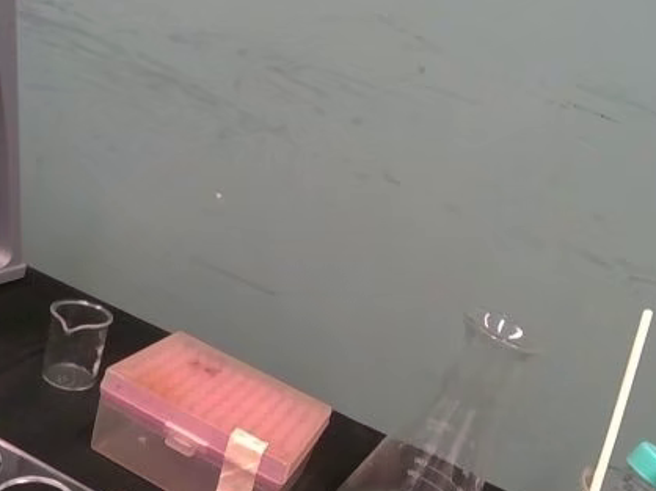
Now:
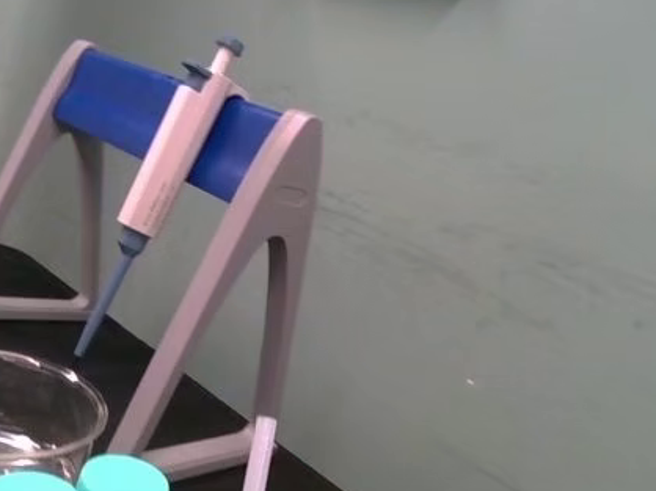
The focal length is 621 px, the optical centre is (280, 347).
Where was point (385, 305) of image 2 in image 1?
[127, 125]
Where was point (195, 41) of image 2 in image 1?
out of view
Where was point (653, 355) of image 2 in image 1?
[370, 149]
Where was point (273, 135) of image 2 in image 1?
out of view
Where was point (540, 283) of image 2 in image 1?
[271, 89]
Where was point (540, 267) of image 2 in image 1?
[270, 73]
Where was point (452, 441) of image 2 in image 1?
[209, 255]
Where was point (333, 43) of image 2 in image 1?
out of view
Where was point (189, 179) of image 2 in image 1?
out of view
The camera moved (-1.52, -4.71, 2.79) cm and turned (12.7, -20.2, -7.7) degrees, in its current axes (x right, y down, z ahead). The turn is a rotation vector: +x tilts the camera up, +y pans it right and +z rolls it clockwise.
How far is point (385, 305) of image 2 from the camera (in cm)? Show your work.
Match in image 1: (127, 125)
Lens distortion: small
Without the rotation = (127, 125) rotated by (-12.7, 20.2, 7.7) degrees = (372, 271)
Parallax in y = 271 - 305 = -34 px
Pixels from centre = 271 - 347 = -76 px
Depth = (focal length * move down - pixels from centre * move ahead) / parallax = (621 * (-4.71) - (-76) * 2.79) / (-34) = (-2924.91 - (-212.04)) / (-34) = -2712.87 / (-34) = 79.8 cm
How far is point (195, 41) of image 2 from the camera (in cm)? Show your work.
Match in image 1: out of view, so can't triangulate
Estimated depth: about 98.8 cm
